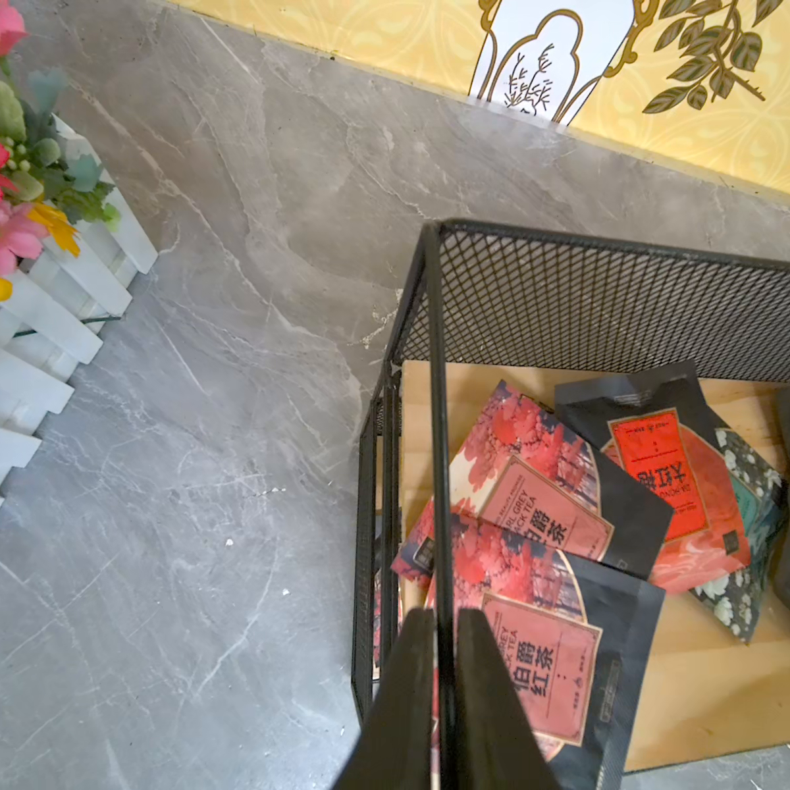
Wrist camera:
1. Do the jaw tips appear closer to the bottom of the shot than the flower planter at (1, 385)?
yes
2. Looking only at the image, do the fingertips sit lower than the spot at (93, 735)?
no
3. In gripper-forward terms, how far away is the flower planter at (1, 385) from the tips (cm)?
15.7 cm
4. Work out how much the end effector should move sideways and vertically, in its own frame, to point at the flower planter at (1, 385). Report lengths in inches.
9.6 in left / 0.9 in down
